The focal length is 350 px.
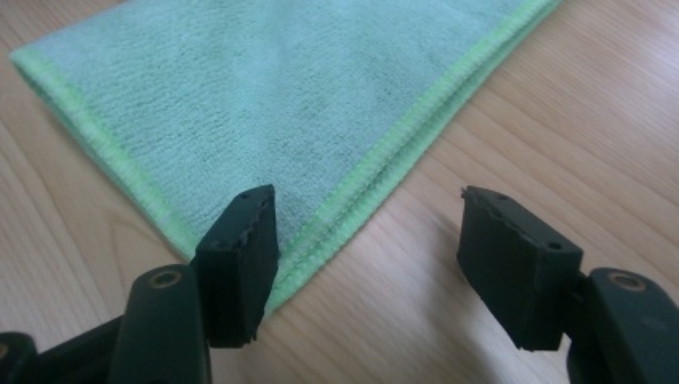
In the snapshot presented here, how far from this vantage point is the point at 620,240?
0.362 feet

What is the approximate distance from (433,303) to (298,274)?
0.04 m

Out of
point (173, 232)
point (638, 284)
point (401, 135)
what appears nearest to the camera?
point (638, 284)

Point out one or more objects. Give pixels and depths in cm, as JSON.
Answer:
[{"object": "stitched hem", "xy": [385, 160], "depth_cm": 11.2}]

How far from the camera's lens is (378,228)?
112 mm

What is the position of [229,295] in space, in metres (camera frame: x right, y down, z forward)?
(-0.021, 0.020, 0.066)

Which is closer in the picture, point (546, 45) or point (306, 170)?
point (306, 170)

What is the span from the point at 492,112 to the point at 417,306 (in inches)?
3.06

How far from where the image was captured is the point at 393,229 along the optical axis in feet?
0.37

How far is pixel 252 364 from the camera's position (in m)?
0.10

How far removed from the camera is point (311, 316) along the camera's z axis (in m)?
0.10

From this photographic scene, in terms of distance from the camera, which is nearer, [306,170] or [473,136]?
[306,170]

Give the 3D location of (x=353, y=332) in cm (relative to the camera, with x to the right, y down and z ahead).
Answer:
(0.4, 4.0, 9.9)

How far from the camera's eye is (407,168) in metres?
0.12

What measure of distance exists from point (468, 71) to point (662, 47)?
3.51 inches

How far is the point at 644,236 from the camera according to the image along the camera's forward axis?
111 millimetres

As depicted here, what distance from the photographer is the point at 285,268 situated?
0.09 metres

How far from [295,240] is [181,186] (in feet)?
0.12
